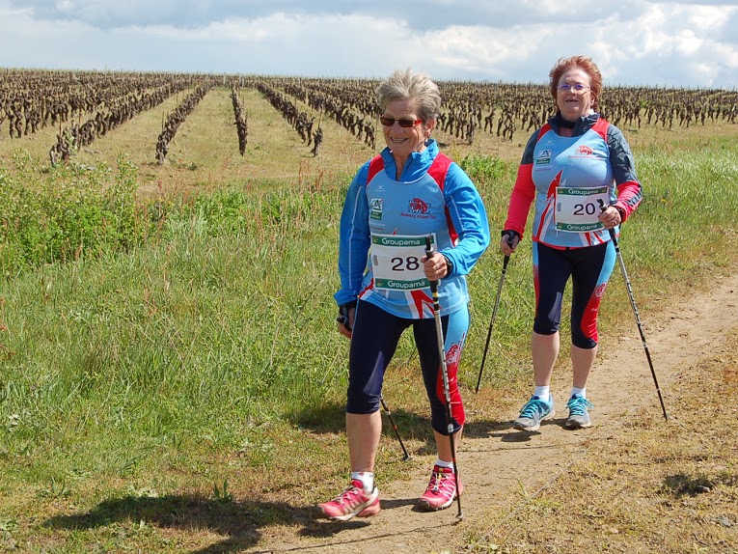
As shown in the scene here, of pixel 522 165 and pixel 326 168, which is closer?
pixel 522 165

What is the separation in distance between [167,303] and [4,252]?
10.9 feet

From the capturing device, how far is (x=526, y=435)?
5.31 meters

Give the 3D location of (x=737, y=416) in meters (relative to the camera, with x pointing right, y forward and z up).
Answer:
(2.32, 5.28, -0.88)

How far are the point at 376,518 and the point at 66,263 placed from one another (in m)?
5.53

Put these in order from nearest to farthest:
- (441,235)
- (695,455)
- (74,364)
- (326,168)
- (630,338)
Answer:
(441,235), (695,455), (74,364), (630,338), (326,168)

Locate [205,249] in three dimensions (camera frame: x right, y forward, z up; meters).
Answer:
(-1.66, 8.54, 0.28)

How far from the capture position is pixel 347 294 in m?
4.10

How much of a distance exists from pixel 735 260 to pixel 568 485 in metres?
7.39

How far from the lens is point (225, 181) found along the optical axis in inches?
889

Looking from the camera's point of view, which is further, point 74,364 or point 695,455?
point 74,364

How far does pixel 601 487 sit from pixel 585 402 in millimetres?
1251

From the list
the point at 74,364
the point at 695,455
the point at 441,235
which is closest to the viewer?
the point at 441,235

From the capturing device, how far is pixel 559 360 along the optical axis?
275 inches

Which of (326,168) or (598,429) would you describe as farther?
(326,168)

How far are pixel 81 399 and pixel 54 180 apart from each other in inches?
256

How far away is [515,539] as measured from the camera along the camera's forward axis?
12.4 ft

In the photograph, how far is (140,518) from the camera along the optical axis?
13.5 feet

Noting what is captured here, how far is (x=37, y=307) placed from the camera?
23.1ft

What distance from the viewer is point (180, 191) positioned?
45.5 feet

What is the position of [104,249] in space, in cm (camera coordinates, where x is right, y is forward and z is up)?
(-297, 951, 31)

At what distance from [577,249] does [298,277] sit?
3.34 m

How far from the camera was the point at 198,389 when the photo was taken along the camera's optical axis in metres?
5.61
